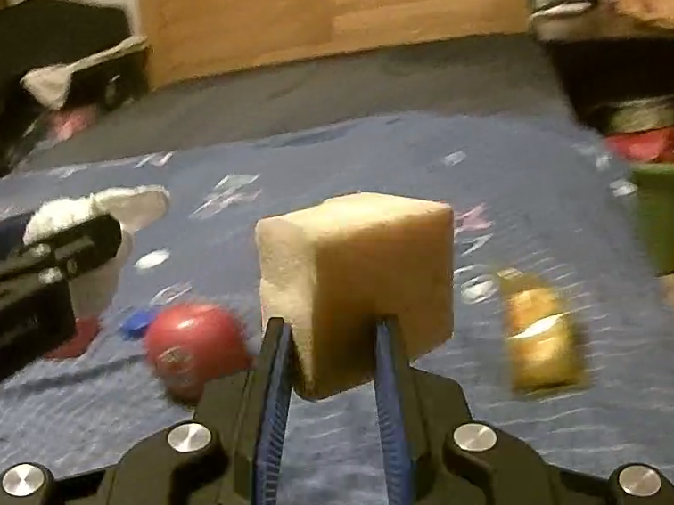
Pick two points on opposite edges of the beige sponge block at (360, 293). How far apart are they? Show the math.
Actual size ≈ 4.7 cm
Edges: (260, 302), (453, 286)
Size in pixels = sqrt((453 - 260)^2 + (302 - 286)^2) = 194 px
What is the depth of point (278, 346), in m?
0.111
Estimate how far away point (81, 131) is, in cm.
173.5
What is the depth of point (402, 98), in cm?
122.9
